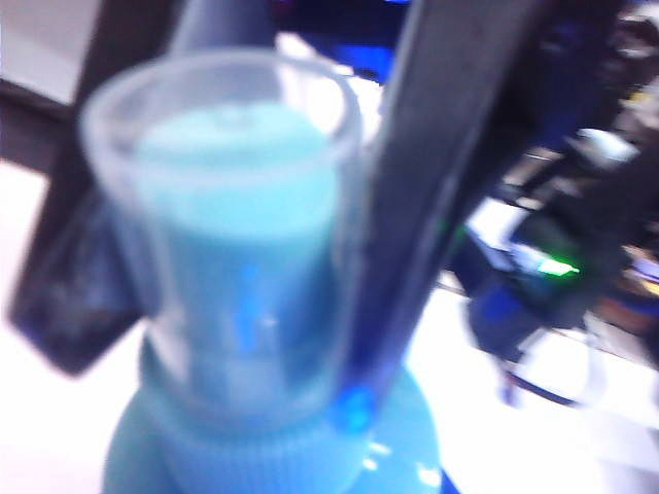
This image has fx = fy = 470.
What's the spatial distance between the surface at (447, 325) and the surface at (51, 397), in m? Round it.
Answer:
0.30
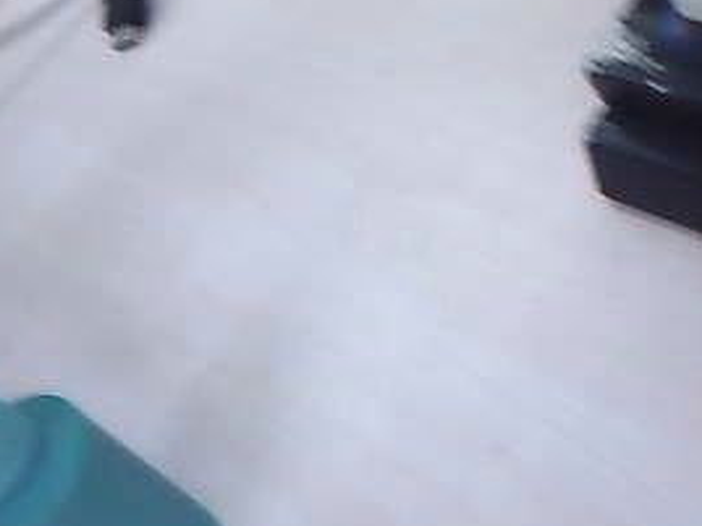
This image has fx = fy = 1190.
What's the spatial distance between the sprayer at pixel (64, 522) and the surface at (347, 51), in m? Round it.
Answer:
0.24
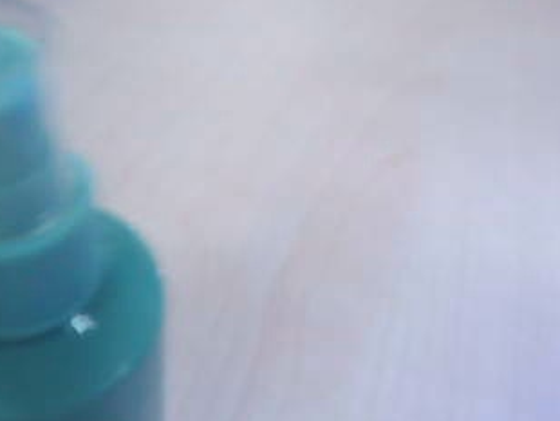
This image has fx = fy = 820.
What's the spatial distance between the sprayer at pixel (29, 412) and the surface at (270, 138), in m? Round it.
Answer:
0.17
